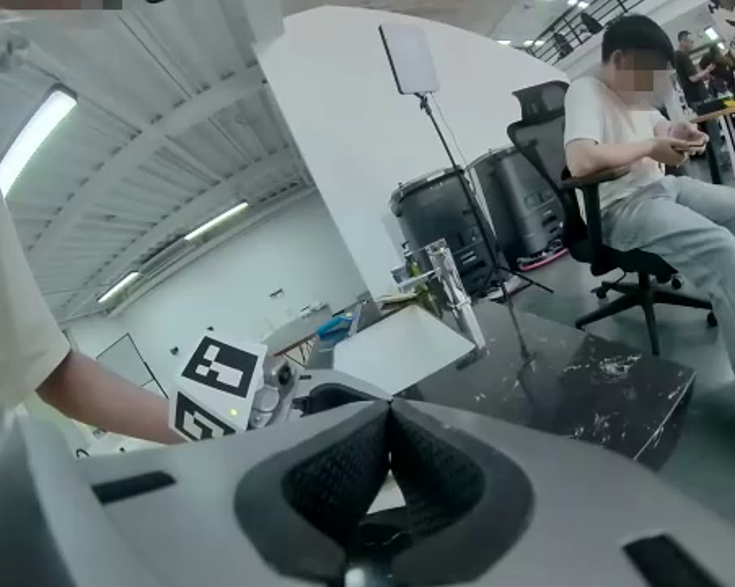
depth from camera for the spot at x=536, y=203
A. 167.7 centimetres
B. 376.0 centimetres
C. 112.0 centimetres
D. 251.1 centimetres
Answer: A. 167.7 centimetres
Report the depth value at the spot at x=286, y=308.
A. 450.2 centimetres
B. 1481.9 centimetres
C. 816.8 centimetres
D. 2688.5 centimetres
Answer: A. 450.2 centimetres
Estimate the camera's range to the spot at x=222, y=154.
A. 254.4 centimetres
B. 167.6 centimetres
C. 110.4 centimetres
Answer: A. 254.4 centimetres
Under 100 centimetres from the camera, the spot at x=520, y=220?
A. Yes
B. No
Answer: B. No
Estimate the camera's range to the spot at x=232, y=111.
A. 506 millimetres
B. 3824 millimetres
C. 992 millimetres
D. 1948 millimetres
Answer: D. 1948 millimetres
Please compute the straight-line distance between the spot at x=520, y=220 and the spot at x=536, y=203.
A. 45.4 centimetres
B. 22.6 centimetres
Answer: B. 22.6 centimetres
